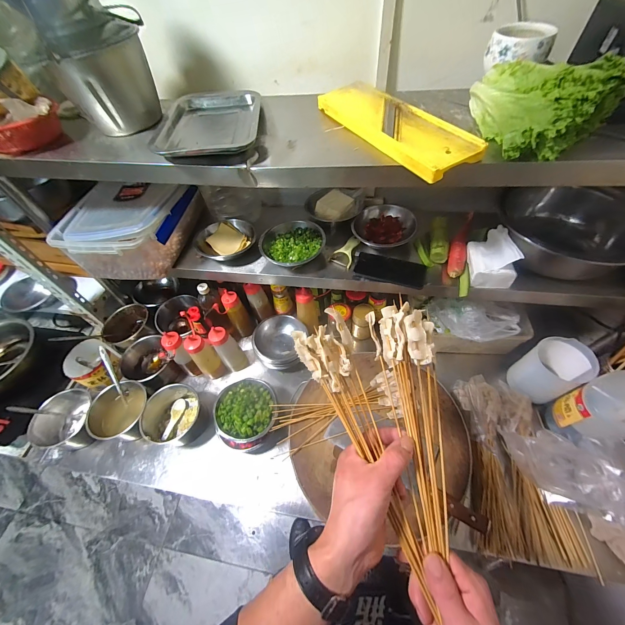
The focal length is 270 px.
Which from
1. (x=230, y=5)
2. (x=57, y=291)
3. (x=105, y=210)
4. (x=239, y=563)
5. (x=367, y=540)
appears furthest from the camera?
(x=239, y=563)

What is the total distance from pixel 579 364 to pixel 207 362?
0.983 m

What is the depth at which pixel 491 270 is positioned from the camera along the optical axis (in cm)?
58.9

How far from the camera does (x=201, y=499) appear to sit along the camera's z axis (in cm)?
138.9

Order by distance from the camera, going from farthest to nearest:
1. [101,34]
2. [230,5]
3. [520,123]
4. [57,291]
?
[57,291], [230,5], [101,34], [520,123]

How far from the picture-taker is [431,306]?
31.86 inches

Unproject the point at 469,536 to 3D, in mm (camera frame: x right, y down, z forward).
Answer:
(355, 505, 617)

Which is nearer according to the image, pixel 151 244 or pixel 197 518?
pixel 151 244

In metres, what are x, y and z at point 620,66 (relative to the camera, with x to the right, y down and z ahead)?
(0.375, -0.299, 0.334)

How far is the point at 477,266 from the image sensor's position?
608 millimetres

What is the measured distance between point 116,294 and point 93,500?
1216 millimetres

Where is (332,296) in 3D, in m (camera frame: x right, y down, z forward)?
(0.066, -0.051, 0.907)

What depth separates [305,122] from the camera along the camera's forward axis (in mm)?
574

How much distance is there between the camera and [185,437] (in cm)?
75.1

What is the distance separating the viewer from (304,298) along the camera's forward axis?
81.3cm

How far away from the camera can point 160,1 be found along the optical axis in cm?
56.7

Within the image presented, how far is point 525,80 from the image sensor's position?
0.403 metres

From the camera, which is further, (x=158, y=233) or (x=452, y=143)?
(x=158, y=233)

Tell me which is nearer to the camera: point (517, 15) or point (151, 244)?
point (517, 15)

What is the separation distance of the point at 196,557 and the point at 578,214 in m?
1.970

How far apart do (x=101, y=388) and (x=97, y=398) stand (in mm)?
48

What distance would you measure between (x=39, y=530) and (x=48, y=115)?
6.050 ft

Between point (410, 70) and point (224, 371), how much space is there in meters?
0.936
